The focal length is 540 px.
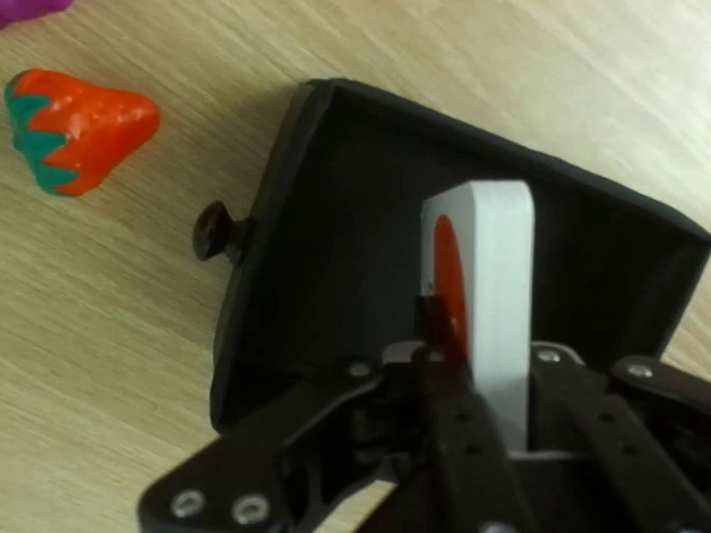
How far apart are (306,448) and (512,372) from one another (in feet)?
0.16

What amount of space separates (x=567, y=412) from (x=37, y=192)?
0.22 meters

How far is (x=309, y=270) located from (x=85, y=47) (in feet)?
0.42

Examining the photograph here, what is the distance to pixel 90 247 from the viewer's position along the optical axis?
0.786ft

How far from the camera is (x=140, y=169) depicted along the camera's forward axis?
232mm

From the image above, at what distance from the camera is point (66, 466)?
272mm

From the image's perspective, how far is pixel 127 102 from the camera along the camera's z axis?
8.05 inches

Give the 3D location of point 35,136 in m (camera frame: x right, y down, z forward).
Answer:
(-0.105, -0.043, 0.182)

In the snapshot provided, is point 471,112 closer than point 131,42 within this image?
No

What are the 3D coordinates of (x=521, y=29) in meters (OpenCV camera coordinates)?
(0.073, -0.104, 0.237)

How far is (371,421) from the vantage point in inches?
4.67

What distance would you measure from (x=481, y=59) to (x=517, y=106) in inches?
1.08

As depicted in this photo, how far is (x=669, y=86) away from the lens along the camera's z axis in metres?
0.26

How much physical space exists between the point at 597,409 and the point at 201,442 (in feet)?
0.75

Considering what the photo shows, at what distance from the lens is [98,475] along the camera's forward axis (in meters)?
0.28

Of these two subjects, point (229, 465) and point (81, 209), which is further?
point (81, 209)

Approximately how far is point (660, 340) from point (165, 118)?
0.754 ft

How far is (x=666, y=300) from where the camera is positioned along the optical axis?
23.1 cm

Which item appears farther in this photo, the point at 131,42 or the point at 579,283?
the point at 579,283

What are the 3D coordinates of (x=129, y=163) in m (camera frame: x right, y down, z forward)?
(-0.094, -0.043, 0.230)

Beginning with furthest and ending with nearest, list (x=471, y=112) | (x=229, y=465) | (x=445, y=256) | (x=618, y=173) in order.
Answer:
(x=618, y=173) > (x=471, y=112) > (x=445, y=256) > (x=229, y=465)

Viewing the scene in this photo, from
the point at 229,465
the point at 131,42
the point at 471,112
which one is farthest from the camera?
the point at 471,112

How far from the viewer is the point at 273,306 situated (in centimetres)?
25.7
